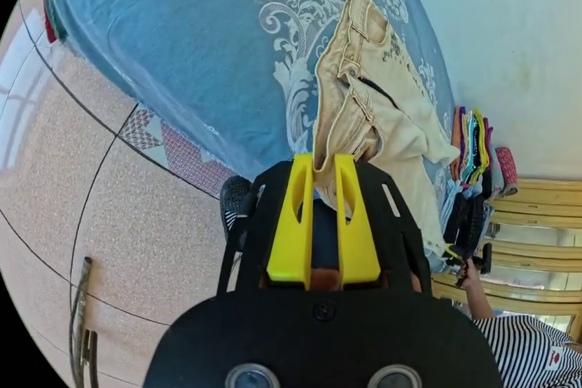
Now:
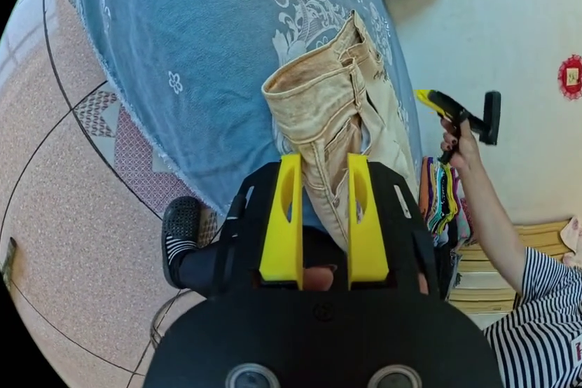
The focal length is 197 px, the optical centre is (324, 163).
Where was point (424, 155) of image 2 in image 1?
[456, 105]
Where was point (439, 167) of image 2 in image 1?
[471, 117]
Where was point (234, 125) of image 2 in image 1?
[263, 152]
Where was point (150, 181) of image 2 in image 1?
[203, 171]
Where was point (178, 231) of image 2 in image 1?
[234, 206]
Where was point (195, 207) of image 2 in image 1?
[244, 184]
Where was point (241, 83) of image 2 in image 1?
[259, 124]
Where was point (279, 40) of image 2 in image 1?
[279, 71]
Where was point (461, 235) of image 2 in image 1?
[495, 186]
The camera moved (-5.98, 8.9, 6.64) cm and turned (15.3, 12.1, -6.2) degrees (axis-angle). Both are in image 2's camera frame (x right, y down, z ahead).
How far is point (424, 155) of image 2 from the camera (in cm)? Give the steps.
Match in image 1: (456, 105)
Lens distortion: too large to triangulate
Depth by eye ≈ 155.8 cm
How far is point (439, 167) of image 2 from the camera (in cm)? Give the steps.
Match in image 1: (471, 117)
Lens distortion: too large to triangulate
Depth by eye ≈ 136.5 cm
